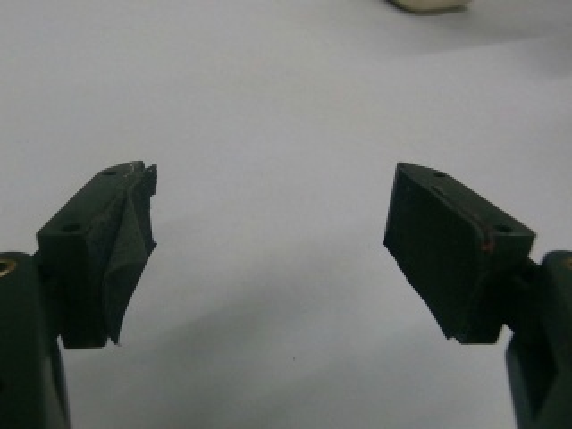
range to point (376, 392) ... 4.7 inches
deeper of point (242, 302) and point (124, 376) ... Point (242, 302)
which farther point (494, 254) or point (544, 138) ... Point (544, 138)
